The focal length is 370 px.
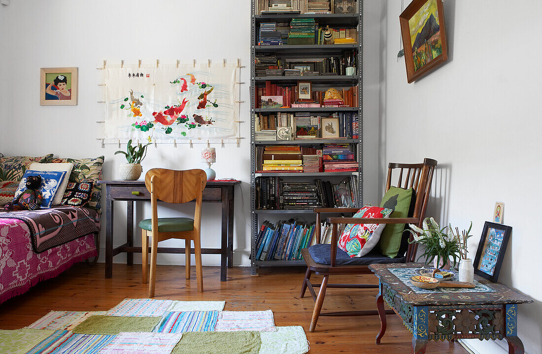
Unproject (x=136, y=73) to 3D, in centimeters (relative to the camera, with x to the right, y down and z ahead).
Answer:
(-130, -100, 352)

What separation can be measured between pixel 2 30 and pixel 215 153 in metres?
2.49

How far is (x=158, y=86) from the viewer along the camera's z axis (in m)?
3.51

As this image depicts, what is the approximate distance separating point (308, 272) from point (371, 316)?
1.59 feet

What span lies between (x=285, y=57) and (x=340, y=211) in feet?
5.38

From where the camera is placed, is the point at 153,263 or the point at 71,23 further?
the point at 71,23

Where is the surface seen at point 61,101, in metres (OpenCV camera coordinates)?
(-2.04, -0.74, 3.58)

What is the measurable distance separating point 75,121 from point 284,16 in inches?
87.9

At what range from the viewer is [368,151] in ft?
11.4

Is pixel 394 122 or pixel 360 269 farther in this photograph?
pixel 394 122

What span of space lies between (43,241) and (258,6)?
256cm

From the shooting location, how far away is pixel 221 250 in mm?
2984

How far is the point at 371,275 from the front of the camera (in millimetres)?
3168

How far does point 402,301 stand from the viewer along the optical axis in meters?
1.47

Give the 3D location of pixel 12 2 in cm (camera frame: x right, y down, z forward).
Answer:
(-254, -171, 359)

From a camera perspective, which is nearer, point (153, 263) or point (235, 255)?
point (153, 263)

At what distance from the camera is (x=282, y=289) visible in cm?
277

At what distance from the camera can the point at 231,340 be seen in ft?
6.25

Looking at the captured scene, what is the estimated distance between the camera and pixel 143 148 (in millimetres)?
3316

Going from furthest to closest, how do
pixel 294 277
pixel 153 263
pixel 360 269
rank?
pixel 294 277
pixel 153 263
pixel 360 269

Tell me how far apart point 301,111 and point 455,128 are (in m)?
1.46

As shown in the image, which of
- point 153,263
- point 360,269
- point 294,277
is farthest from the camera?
point 294,277

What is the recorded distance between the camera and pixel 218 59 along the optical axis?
3.50 metres
